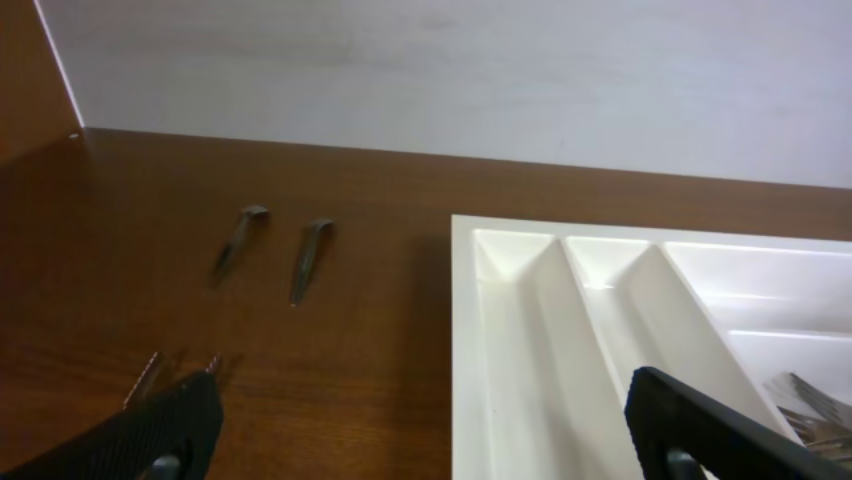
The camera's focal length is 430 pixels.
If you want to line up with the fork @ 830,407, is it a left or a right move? It's right for the fork @ 830,407.
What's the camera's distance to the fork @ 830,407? I'd say 11.3 inches.
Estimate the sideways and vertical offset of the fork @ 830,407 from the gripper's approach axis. You'd move 10.6 inches right and 6.0 inches down.
